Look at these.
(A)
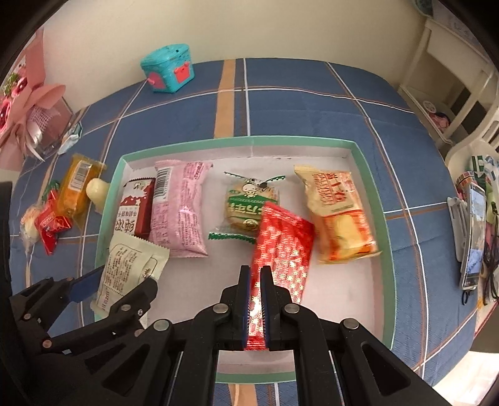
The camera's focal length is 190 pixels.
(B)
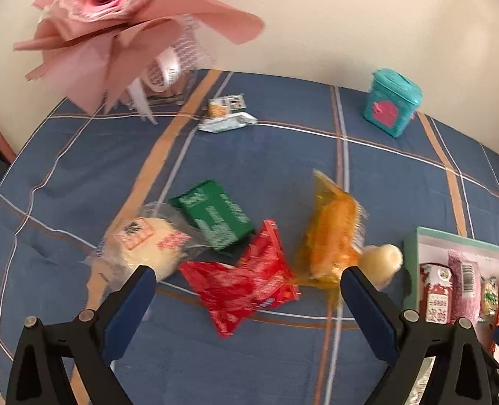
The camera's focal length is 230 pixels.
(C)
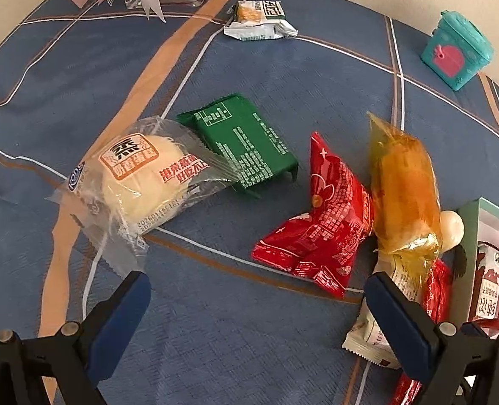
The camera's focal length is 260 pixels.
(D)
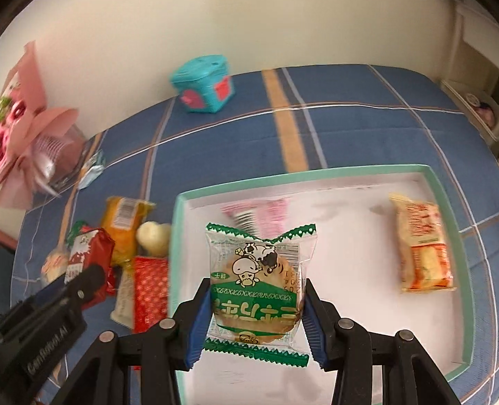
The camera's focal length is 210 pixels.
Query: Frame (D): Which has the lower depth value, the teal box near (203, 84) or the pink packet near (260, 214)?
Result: pink packet
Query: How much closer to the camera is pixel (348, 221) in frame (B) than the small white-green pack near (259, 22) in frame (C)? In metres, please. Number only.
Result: 0.033
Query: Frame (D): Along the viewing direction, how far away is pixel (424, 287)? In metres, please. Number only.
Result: 0.128
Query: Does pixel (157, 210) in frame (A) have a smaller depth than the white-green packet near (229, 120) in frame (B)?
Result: Yes
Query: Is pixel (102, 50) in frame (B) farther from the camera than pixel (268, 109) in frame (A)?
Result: No
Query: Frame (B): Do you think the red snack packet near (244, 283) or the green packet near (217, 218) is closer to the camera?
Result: red snack packet
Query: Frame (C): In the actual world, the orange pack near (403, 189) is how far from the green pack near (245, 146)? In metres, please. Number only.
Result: 0.104
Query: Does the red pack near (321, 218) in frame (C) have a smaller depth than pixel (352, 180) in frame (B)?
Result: Yes
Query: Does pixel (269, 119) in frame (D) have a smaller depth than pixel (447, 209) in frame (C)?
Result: No
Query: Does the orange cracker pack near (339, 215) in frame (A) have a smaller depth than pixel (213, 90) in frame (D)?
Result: Yes
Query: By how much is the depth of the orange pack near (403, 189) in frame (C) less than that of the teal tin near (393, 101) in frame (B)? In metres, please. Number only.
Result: 0.118
